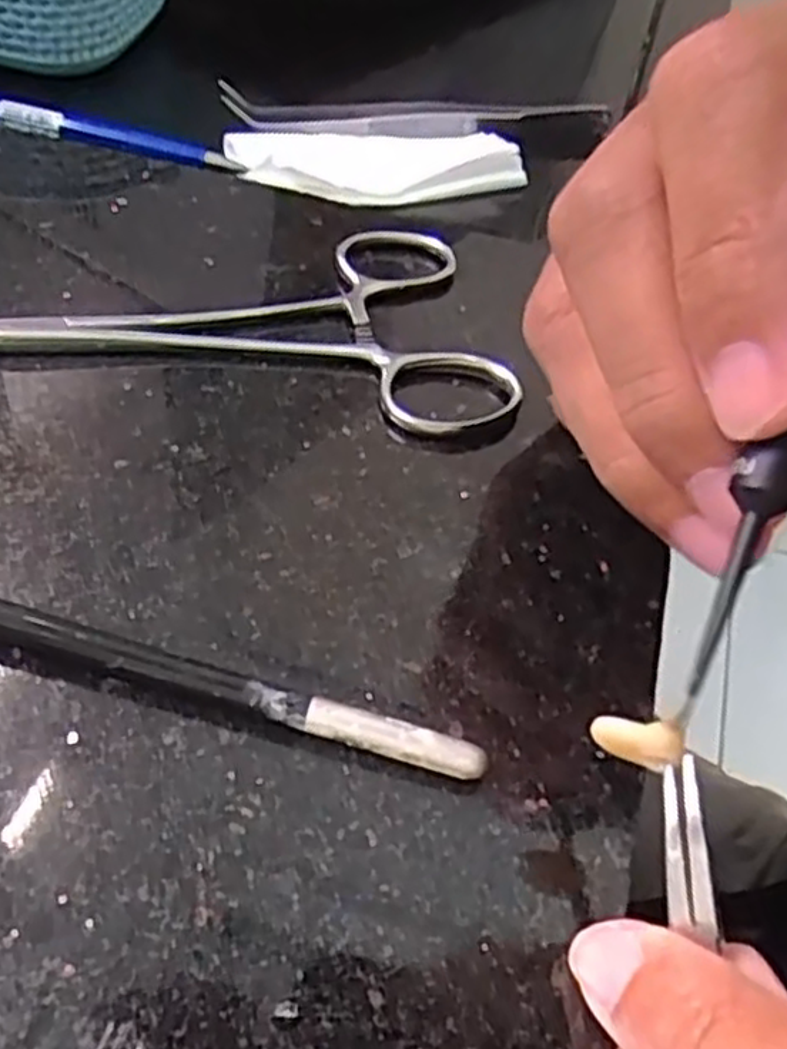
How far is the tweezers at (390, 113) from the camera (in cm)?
33.0
